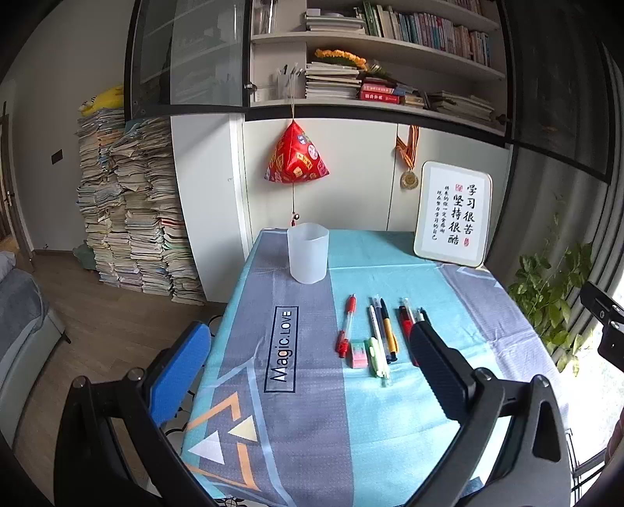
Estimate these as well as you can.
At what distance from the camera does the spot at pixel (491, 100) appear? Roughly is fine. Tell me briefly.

Roughly 66cm.

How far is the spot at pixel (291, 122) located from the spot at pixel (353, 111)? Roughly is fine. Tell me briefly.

Best guess: 21cm.

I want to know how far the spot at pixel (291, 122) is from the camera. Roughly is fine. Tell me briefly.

Around 69cm.

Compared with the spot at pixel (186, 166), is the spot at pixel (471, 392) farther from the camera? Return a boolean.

false

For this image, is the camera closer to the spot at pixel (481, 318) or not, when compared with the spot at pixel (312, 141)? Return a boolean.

true

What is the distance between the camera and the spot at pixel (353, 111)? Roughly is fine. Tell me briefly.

The spot at pixel (353, 111) sits about 68cm away.

